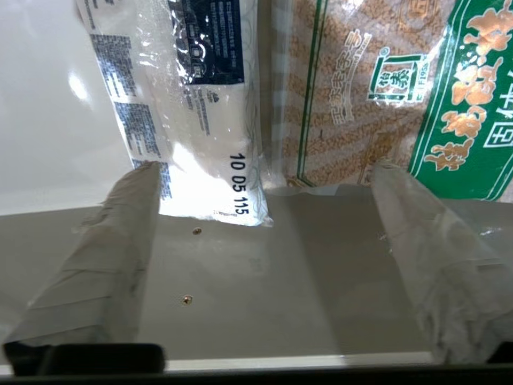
Estimate the green label's real width, not how big it looks in the image. Reply in plain English.
Answer:
Maybe 0.031 m.
Depth to the green label, please. Reply in plain English.
Answer:
The camera is 0.198 m from the green label.
